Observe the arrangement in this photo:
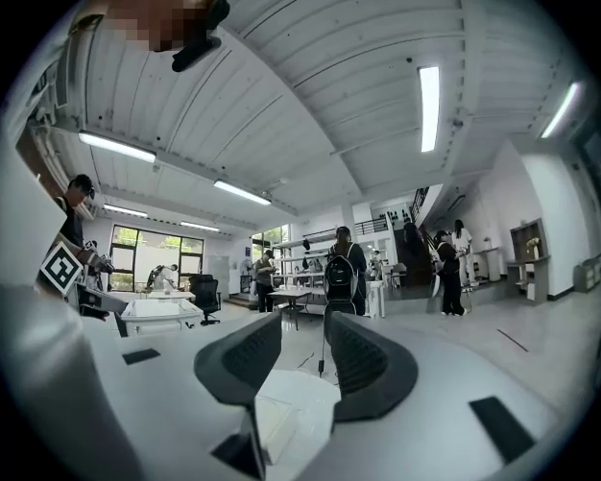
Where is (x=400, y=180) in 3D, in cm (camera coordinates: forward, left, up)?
(276.1, -227.1, 138.3)

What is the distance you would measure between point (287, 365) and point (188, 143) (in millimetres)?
3227

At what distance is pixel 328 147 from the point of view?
1.803m

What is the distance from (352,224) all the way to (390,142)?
189.5 cm

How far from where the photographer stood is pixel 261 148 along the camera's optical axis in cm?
196.2

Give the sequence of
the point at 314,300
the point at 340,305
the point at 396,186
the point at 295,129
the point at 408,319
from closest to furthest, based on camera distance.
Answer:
1. the point at 340,305
2. the point at 295,129
3. the point at 408,319
4. the point at 396,186
5. the point at 314,300

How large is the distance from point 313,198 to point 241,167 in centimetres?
189.1

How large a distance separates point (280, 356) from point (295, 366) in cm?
28.7

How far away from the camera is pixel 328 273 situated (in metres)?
1.441

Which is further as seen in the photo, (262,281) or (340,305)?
(262,281)

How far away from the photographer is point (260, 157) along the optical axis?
2160mm

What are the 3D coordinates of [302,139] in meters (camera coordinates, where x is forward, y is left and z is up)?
(1.858, -0.030, 1.462)

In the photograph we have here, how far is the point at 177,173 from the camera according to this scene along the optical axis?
2108 mm

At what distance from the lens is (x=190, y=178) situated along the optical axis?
2.321 metres

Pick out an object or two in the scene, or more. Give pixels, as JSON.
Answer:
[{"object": "table", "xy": [303, 393]}]

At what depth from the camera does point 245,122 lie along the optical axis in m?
1.487

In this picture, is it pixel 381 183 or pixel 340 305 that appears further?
pixel 381 183

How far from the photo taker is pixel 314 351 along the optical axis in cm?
161.2
